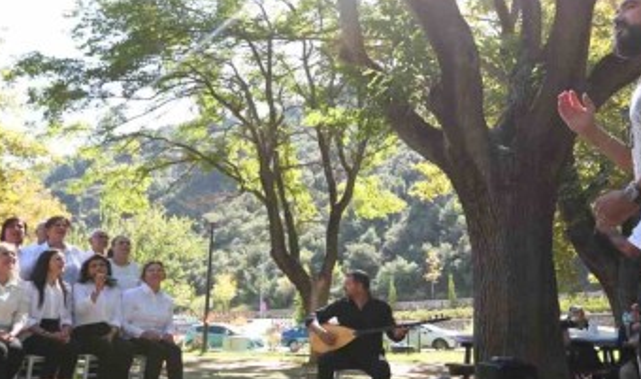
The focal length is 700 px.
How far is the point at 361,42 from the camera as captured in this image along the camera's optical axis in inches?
310

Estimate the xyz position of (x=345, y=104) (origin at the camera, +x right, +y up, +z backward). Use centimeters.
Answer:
(43, 150, -1216)

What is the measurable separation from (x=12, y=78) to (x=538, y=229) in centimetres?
1325

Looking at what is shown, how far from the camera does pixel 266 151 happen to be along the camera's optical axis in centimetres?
1855

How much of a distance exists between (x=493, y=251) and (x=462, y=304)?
7453cm

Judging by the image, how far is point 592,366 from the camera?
37.8 ft

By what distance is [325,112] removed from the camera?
10.5 metres

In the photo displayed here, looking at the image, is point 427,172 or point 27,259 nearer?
point 27,259

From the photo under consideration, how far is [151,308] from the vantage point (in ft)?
27.5

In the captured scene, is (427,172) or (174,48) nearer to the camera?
(174,48)

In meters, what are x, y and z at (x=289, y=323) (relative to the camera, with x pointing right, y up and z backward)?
(-3.07, -12.70, -68.81)

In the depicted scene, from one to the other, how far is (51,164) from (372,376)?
19491mm

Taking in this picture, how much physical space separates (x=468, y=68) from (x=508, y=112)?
743 mm

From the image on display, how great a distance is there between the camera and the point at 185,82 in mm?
17362

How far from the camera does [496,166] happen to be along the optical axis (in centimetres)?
747

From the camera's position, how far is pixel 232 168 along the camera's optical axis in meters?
20.6

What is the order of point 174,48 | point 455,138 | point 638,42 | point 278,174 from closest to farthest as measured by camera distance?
point 638,42, point 455,138, point 174,48, point 278,174

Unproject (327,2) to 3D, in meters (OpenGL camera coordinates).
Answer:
(0.14, 4.30, -15.77)

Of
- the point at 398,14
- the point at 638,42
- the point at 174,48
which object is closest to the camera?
the point at 638,42

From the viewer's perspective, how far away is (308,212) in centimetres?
2303

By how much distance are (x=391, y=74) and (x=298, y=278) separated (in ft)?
35.3

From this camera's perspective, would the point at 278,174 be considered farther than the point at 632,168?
Yes

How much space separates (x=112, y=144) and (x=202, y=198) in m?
3.21
